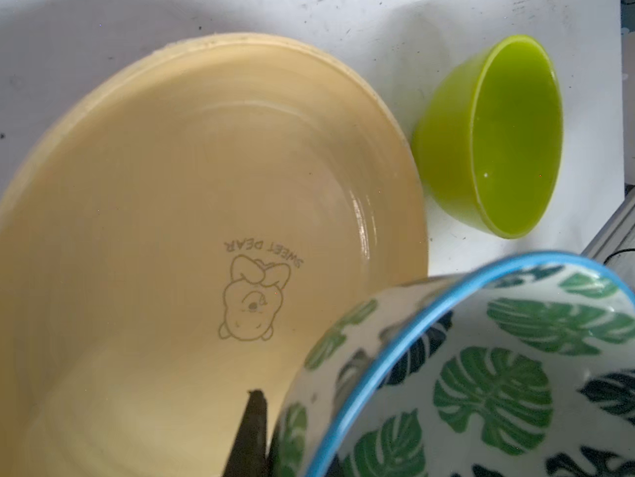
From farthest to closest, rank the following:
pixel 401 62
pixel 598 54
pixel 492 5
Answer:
pixel 598 54, pixel 492 5, pixel 401 62

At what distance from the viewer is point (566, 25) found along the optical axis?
364 mm

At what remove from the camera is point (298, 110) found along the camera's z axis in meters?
0.142

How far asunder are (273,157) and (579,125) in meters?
0.424

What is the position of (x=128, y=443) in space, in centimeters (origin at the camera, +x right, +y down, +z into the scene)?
(-7.5, 7.5, 12.7)

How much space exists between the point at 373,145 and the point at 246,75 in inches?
2.88

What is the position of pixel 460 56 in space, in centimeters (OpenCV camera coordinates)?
(10.9, -13.3, 26.4)

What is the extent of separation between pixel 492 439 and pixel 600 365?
0.139 ft

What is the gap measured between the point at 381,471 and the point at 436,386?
0.034 m

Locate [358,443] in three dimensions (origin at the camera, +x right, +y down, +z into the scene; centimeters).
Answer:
(1.3, 6.5, 12.2)

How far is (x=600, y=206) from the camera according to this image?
18.96 inches

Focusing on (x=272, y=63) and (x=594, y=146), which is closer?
(x=272, y=63)

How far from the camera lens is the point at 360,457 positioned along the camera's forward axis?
0.122 meters

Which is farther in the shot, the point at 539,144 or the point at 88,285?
the point at 539,144

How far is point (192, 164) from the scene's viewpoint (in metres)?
0.124

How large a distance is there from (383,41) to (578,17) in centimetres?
31.1

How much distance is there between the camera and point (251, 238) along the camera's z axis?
0.150 metres

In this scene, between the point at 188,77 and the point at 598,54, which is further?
the point at 598,54

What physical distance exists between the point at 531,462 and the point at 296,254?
11.2 centimetres

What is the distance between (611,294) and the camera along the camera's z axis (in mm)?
93

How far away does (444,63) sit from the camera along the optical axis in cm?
25.2

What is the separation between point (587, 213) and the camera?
45.9 centimetres

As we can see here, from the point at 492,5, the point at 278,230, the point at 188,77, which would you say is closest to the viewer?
the point at 188,77
